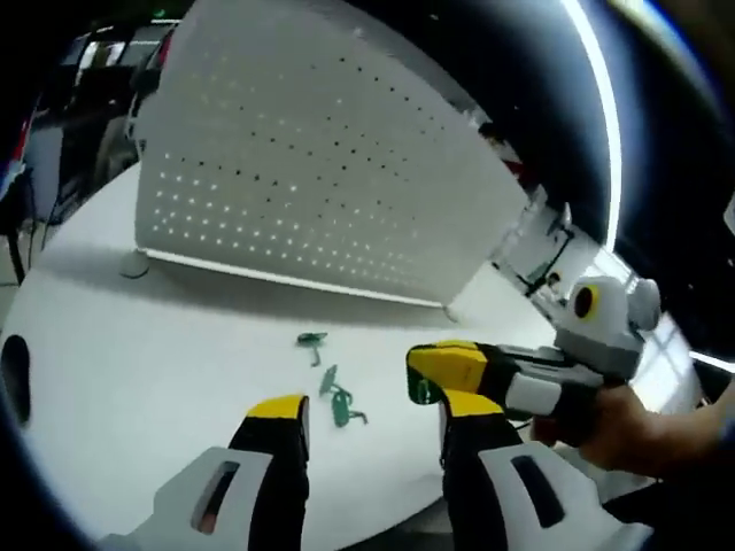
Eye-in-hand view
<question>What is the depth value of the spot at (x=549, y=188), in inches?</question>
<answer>It's about 139.4 inches away.</answer>
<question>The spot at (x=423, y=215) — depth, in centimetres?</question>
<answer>Looks like 41.0 centimetres.</answer>
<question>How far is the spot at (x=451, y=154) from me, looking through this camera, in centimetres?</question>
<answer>It's roughly 34.5 centimetres from the lens.</answer>
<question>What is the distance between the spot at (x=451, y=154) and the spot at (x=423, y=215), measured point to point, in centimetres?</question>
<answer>Roughly 11.9 centimetres in a straight line.</answer>
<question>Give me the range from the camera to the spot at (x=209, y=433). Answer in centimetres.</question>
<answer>15.3 centimetres from the camera.</answer>
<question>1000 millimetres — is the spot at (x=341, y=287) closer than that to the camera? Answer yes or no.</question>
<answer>Yes</answer>
